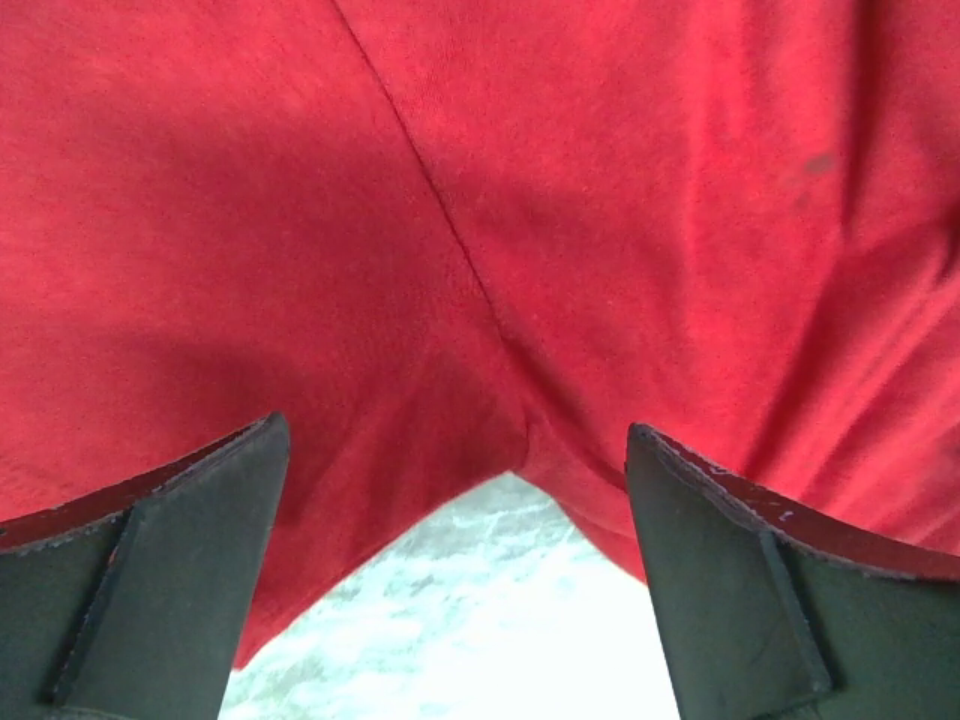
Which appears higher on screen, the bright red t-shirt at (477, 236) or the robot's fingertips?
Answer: the bright red t-shirt at (477, 236)
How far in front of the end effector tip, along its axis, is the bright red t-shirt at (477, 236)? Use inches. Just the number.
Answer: 1.8
